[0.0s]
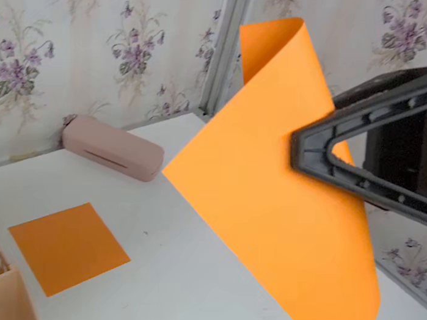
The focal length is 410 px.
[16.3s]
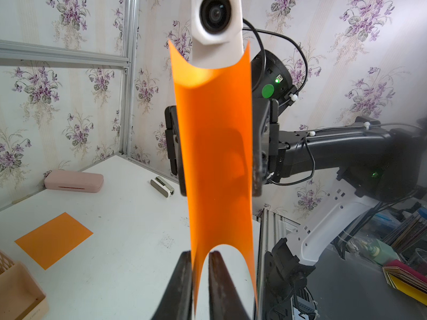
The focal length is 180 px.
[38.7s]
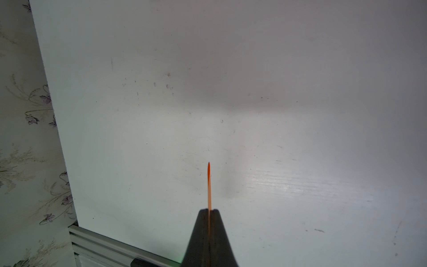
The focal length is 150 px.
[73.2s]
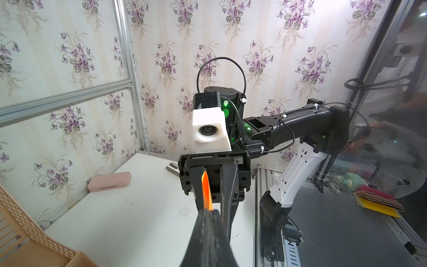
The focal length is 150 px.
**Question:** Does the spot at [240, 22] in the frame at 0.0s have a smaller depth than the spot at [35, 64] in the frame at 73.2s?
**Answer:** No.

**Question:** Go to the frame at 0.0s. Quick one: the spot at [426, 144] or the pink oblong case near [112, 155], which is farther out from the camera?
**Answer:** The pink oblong case near [112, 155].

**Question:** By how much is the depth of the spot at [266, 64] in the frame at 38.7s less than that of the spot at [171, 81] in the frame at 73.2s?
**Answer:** 24.7 inches.

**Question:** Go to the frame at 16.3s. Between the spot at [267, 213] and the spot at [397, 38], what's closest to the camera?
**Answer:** The spot at [397, 38].

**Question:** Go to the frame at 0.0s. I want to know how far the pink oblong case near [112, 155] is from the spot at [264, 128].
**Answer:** 21.5 inches.

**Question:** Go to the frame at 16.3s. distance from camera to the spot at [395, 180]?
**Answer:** 12.3 inches.

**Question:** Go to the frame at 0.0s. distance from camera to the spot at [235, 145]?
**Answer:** 6.4 inches.

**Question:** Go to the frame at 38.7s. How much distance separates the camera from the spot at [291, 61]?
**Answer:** 6.3 inches.

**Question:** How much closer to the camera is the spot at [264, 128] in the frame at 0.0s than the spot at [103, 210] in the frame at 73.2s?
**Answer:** 16.6 inches.

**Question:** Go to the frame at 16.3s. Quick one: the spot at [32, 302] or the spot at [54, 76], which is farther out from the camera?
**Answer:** The spot at [54, 76].

